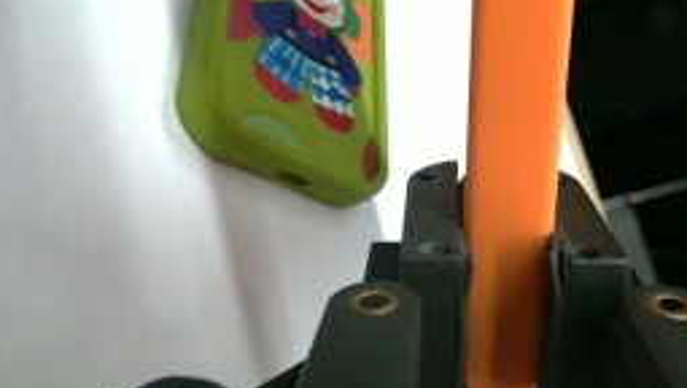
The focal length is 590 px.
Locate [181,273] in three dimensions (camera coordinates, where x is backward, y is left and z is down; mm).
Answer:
(-153, 39, 19)

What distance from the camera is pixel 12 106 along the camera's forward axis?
13.5 cm

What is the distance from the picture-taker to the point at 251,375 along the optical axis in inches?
6.29

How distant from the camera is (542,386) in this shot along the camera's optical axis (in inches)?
3.17

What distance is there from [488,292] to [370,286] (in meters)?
0.02

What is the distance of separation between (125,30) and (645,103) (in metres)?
1.27

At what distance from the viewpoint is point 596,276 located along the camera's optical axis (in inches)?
2.77

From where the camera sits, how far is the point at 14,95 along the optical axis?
136mm

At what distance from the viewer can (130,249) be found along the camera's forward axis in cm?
14.5

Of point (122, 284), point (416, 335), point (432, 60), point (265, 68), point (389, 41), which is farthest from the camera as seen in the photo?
point (432, 60)

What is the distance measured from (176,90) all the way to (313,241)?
61 mm

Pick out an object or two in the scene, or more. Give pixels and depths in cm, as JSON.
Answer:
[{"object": "orange case", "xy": [515, 114], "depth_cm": 7.3}]

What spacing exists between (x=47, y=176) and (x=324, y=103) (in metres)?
0.09

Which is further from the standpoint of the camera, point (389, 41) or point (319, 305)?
point (389, 41)

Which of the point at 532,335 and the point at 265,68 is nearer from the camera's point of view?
the point at 532,335

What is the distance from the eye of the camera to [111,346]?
13.6 centimetres

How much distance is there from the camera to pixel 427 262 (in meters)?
0.07

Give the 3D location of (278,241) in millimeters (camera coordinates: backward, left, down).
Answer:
(-179, 18, 14)
